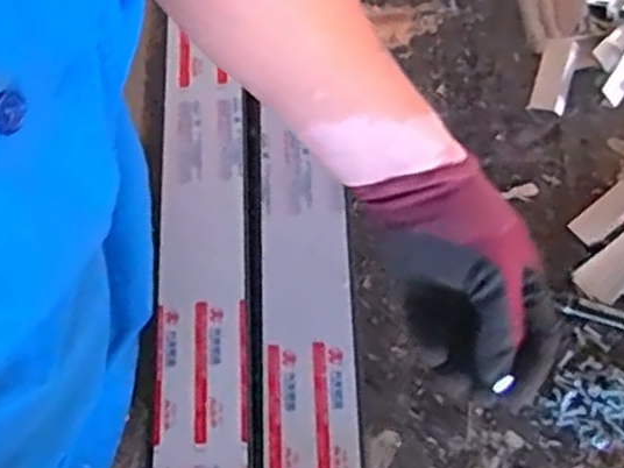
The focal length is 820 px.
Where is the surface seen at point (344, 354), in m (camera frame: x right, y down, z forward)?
(0.023, 0.090, 0.653)

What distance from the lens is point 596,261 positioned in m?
0.70

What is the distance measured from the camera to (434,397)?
0.68m

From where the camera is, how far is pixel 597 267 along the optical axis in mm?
696

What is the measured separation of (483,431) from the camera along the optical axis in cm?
66.9

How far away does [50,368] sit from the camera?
389 millimetres

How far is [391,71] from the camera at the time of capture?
1.584ft

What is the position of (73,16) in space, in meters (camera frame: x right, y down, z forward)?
(-0.086, -0.078, 0.280)

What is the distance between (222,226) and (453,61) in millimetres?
274

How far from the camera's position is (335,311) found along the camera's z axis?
2.186 feet

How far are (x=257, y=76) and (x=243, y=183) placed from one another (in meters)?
0.25

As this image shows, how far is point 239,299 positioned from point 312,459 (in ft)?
0.44

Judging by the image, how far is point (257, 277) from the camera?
687 mm

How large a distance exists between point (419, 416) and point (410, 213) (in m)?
0.23

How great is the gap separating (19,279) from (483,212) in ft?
0.94

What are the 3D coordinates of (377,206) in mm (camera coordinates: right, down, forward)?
(40, -19, 519)

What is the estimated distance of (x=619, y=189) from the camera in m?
0.72
